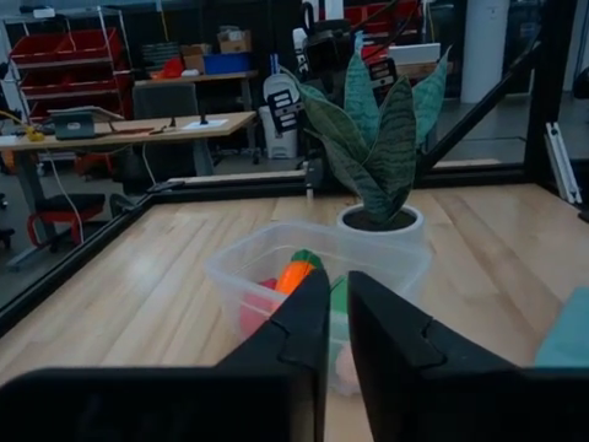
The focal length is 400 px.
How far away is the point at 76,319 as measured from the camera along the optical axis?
0.413 meters

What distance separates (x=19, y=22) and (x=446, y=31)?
4950 mm

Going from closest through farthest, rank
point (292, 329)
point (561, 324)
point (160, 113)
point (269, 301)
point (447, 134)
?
point (292, 329) < point (269, 301) < point (561, 324) < point (447, 134) < point (160, 113)

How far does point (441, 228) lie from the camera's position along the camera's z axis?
56.1cm

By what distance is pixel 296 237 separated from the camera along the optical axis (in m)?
0.418

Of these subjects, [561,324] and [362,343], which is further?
[561,324]

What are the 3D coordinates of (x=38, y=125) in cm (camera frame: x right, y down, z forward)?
(-149.8, -55.7, 233.9)

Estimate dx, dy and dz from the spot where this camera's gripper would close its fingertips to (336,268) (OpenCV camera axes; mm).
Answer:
(31, 29, 299)

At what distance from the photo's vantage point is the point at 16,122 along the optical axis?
243.2 cm

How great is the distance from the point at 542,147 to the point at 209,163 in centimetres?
207.6

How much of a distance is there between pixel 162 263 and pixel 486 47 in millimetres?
5892

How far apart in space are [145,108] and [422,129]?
2.796m

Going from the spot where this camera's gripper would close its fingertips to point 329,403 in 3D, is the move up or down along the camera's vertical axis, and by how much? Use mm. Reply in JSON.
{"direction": "down", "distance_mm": 113}

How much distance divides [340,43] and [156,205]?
45.2cm

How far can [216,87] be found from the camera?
4122mm

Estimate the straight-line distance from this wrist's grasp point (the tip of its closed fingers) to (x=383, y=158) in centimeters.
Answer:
28.1

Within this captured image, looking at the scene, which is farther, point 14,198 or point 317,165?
point 14,198

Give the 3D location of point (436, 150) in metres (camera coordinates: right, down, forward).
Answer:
(0.256, -0.127, 0.711)

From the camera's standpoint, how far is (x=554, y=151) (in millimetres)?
652

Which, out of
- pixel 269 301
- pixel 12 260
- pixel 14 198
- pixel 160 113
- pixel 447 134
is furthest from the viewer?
pixel 14 198

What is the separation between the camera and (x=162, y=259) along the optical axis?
21.37 inches

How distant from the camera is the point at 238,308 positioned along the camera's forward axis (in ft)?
1.090

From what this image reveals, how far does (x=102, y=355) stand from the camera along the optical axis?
0.358 meters

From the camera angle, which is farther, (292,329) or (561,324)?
(561,324)

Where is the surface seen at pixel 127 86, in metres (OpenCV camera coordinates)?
(-1.746, -1.402, 4.167)

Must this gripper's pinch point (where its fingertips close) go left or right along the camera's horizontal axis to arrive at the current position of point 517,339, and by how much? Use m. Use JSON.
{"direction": "right", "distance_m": 0.181}

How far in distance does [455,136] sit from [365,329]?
69.5cm
